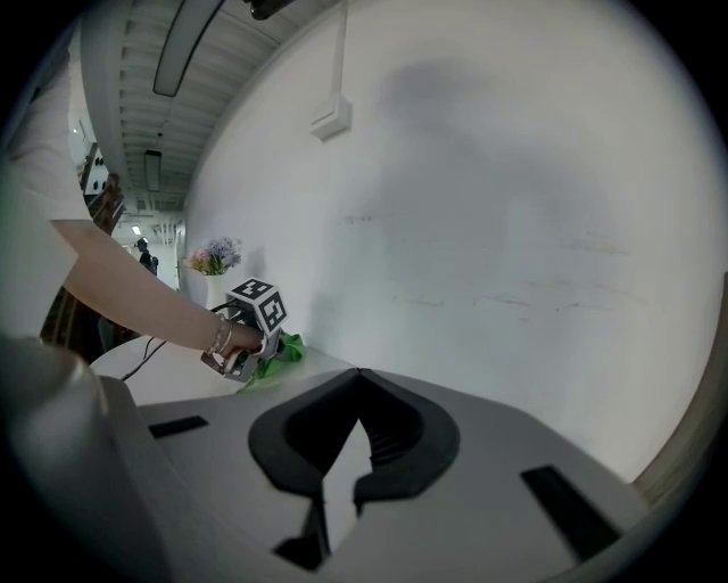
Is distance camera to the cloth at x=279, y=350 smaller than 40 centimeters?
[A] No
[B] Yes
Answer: [B] Yes
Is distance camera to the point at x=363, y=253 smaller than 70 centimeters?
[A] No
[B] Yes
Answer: [B] Yes
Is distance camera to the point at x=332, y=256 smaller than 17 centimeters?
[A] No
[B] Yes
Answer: [A] No
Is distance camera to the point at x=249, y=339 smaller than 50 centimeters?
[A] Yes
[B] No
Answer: [A] Yes
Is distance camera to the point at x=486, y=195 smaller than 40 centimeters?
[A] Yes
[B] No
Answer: [A] Yes
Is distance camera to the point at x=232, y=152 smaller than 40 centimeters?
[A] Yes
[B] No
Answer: [B] No
